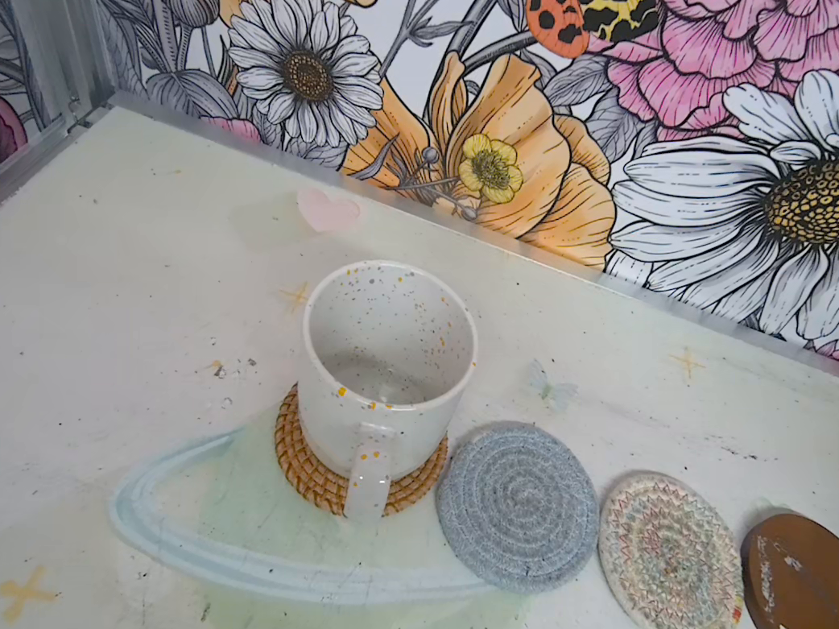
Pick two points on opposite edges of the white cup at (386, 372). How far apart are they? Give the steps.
Actual span ≈ 13.0 cm
Edge pixels: (377, 518), (394, 261)
Span in pixels = √((394 - 377)² + (518 - 261)²) = 258 px
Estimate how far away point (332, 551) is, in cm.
30.5
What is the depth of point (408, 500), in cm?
32.8
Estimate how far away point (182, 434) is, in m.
0.32
